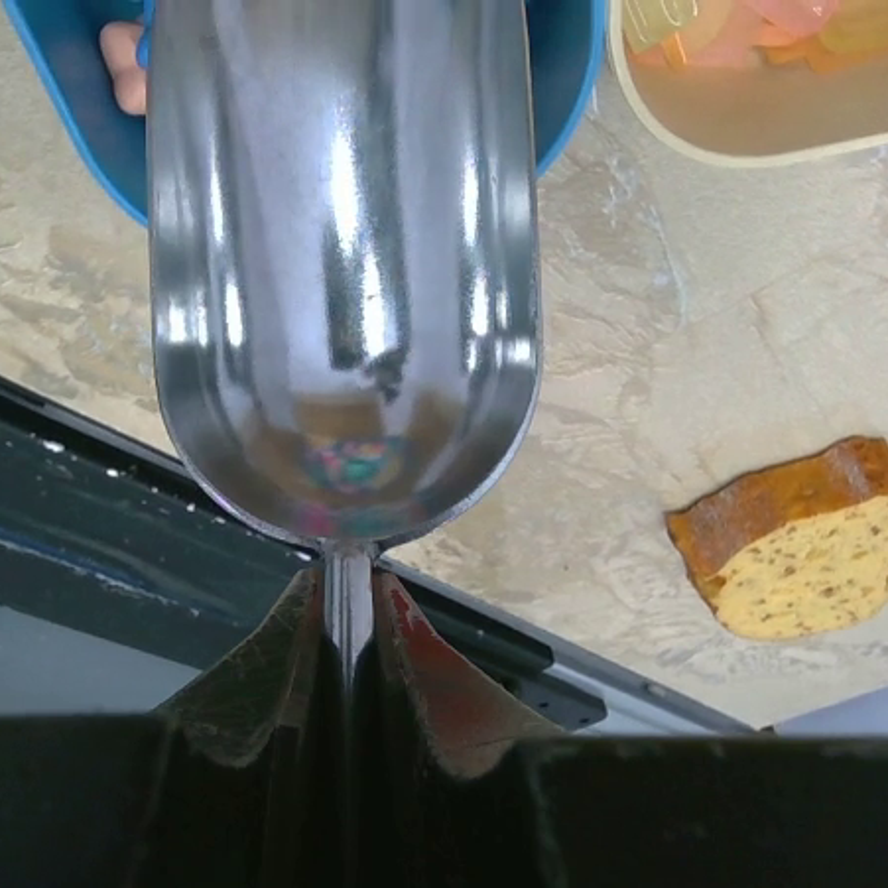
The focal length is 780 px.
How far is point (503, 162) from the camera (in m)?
0.11
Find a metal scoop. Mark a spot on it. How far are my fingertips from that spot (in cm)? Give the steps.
Where the fingertips would meet: pixel (348, 578), depth ≈ 14.9 cm
Metal scoop: pixel (347, 323), depth ≈ 11.4 cm
Forward = object depth − fingertip depth = 11.4 − 14.9 = -3.5 cm
Right of the fingertips ≈ 0.0 cm
Down from the fingertips ≈ -4.2 cm
Straight-line distance = √(forward² + right² + down²) = √((-3.5)² + 0.0² + (-4.2)²) = 5.5 cm
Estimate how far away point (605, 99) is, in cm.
19.0
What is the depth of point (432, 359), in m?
0.12
